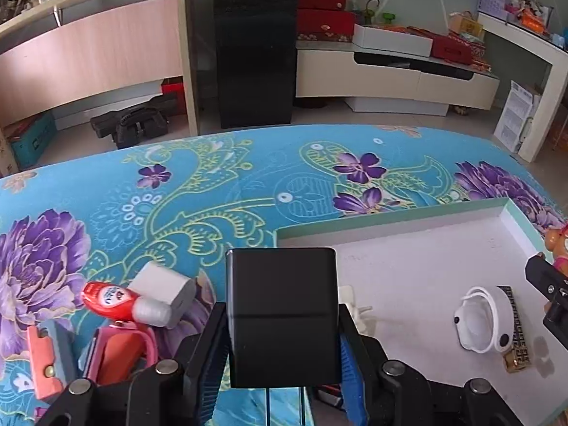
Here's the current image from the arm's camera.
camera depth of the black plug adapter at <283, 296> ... 4 in
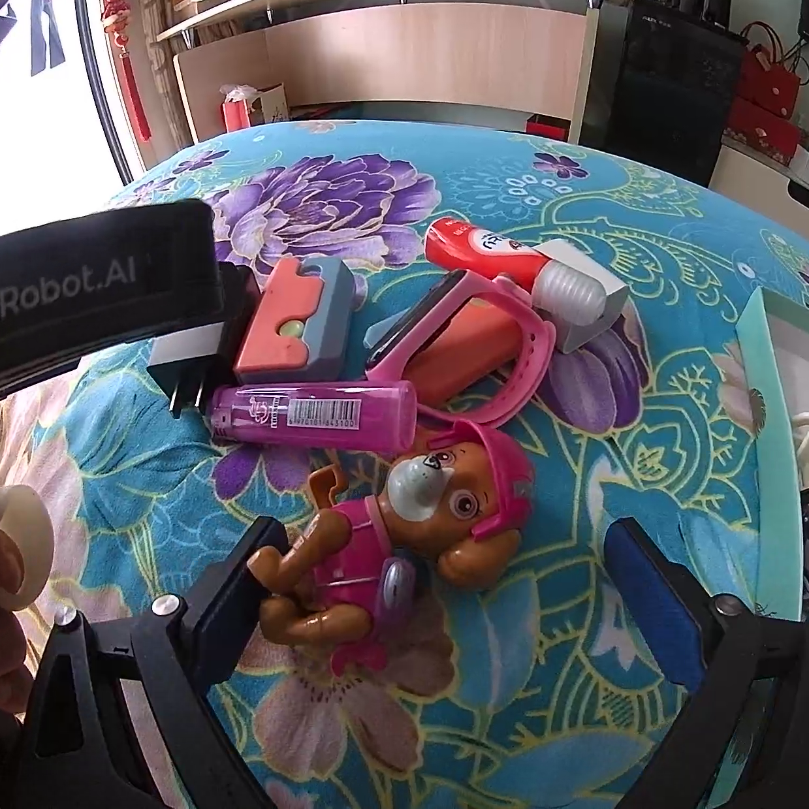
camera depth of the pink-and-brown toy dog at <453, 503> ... 4 in
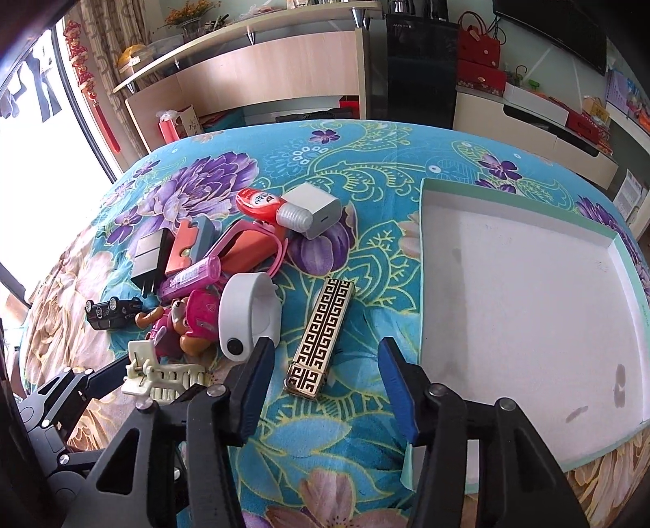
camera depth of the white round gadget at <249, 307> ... 5 in
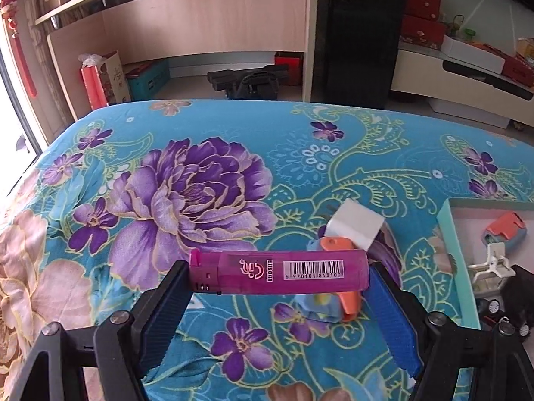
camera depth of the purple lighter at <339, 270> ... 4 in
